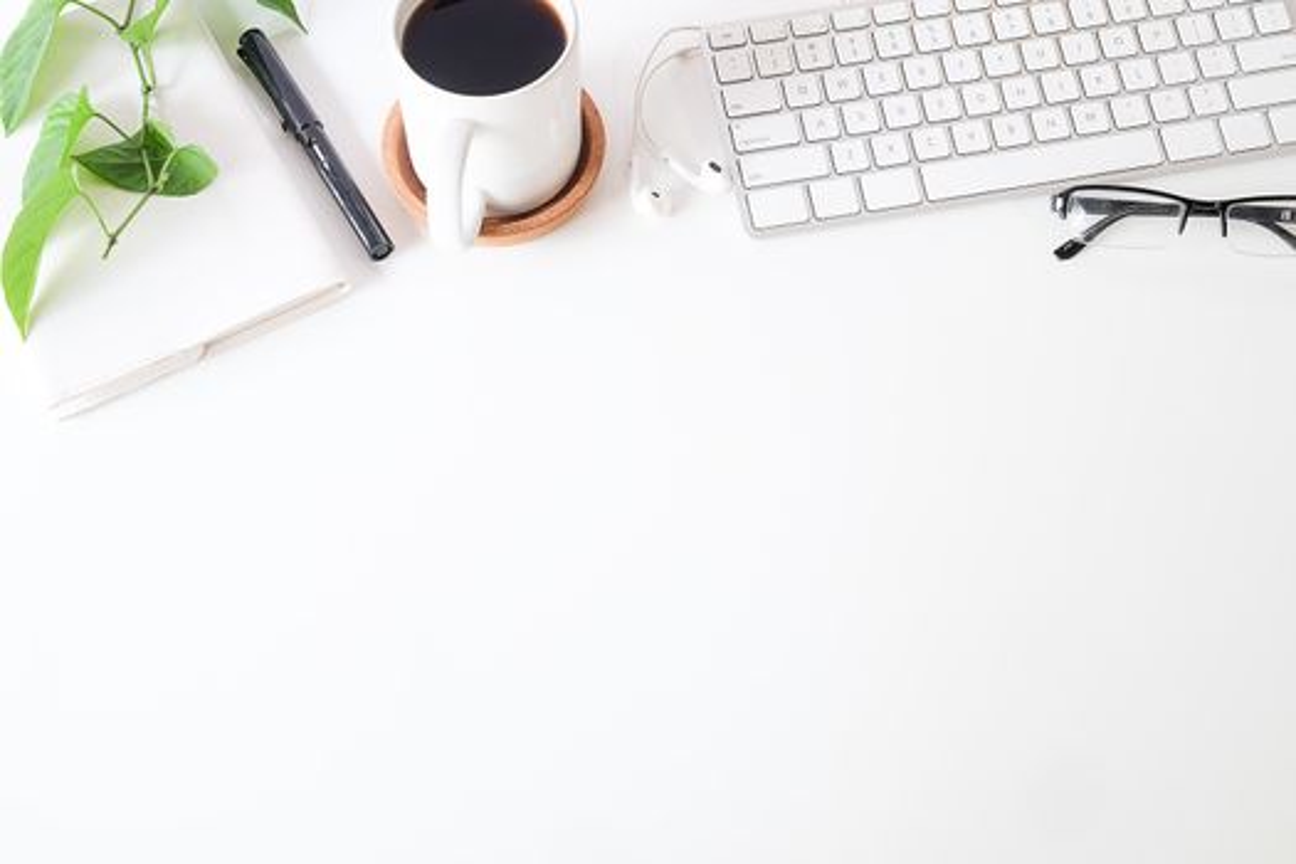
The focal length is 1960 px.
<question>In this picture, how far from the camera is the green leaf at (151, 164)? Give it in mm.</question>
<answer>736 millimeters</answer>
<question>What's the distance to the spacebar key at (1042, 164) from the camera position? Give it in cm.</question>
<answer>77.9 centimeters</answer>
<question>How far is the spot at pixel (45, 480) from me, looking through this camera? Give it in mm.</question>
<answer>724 millimeters</answer>
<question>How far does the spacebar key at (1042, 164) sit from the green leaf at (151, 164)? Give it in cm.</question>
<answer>34.6 centimeters</answer>
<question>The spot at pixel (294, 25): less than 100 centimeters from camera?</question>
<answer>Yep</answer>
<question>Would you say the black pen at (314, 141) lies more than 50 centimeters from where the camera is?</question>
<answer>Yep</answer>
